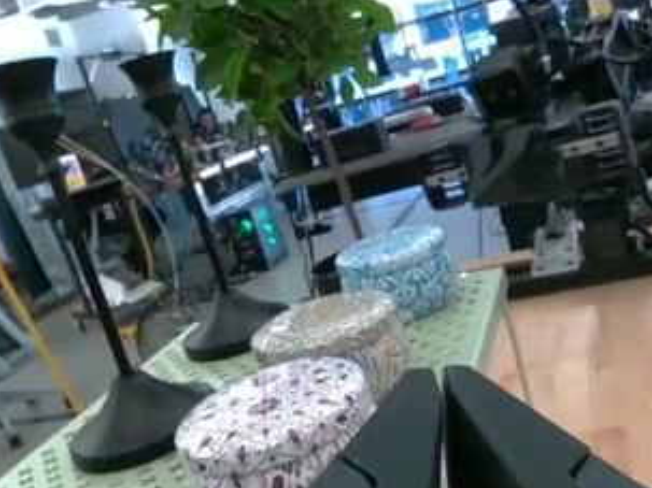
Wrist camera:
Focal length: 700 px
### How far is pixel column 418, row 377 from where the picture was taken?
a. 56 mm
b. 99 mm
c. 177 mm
b

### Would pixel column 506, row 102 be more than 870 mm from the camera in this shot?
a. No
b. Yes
a

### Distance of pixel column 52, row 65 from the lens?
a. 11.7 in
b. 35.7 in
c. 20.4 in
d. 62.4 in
a

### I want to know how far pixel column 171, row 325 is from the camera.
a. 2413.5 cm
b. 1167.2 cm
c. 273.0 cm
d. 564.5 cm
c

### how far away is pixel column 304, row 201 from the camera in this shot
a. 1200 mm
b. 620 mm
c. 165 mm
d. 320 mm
a

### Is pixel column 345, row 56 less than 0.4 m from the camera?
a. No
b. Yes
a

